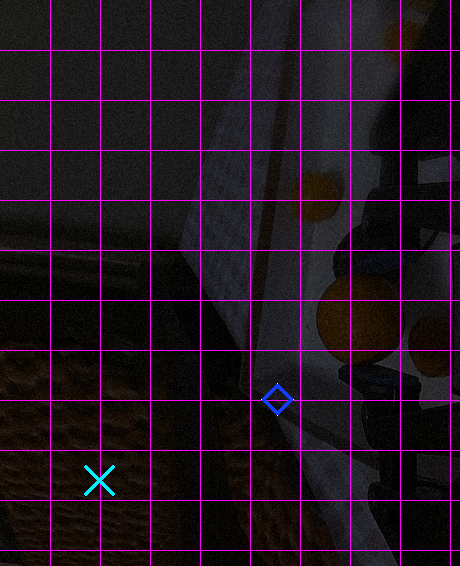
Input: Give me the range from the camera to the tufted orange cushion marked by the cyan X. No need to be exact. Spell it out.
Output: twenty-three inches
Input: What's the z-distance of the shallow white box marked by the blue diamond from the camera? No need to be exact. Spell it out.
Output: nine inches
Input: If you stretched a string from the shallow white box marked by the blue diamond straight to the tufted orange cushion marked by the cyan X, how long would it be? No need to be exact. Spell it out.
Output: twenty inches
